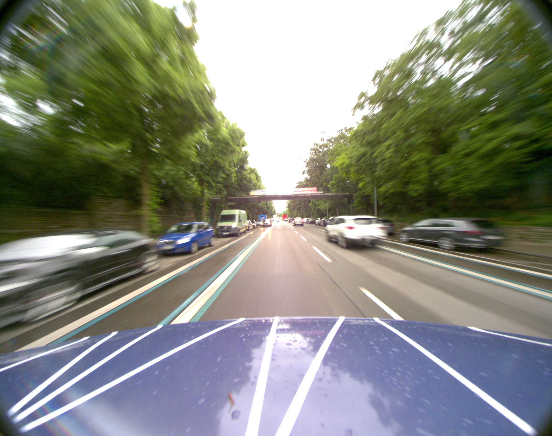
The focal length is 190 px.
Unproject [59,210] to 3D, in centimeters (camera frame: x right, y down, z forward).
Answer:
(-1264, -54, 1126)

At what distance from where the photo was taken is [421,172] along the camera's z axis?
40.2 feet

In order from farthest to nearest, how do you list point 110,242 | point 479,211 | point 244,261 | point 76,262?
1. point 479,211
2. point 244,261
3. point 110,242
4. point 76,262

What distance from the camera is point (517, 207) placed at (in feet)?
40.3

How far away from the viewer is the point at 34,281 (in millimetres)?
3076

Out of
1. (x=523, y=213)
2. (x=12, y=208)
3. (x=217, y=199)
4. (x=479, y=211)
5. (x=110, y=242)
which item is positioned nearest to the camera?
(x=110, y=242)

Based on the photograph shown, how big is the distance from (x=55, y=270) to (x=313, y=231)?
22.4 metres

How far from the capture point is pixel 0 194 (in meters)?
8.78

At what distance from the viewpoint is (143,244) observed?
5827 mm

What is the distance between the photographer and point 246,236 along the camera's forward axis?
18165 mm

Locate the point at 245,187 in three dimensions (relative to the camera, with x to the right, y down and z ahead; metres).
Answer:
(-4.26, -4.50, 26.25)

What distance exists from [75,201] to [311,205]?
49.8 m

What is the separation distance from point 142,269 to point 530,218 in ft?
61.8

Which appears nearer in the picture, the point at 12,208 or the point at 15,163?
the point at 12,208

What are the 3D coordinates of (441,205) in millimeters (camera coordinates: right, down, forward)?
(14134, -1228, 16678)

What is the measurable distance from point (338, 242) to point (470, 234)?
16.9ft

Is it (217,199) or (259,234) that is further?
(217,199)

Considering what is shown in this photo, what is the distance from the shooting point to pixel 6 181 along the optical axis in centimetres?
1082

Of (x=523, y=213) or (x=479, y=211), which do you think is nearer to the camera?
(x=523, y=213)

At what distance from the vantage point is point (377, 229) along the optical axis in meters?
7.70

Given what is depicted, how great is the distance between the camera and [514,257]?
7795 millimetres

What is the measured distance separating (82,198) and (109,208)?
2463 millimetres

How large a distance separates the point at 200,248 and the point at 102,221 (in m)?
9.58
